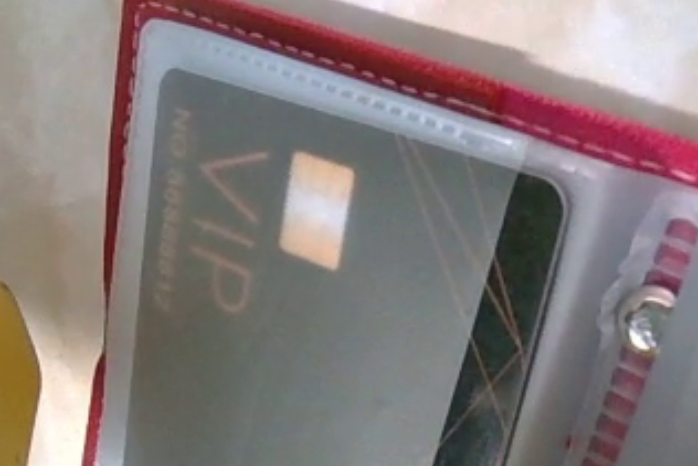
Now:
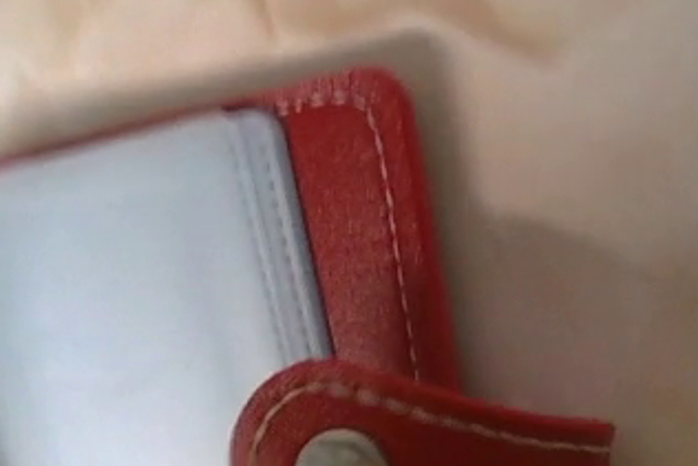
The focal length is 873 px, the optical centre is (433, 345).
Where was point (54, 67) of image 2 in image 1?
out of view
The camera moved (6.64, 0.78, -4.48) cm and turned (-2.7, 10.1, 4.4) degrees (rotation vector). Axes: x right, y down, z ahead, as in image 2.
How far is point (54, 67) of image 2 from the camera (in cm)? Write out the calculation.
Match in image 1: out of view, so can't triangulate
Depth by eye ≈ 11.9 cm
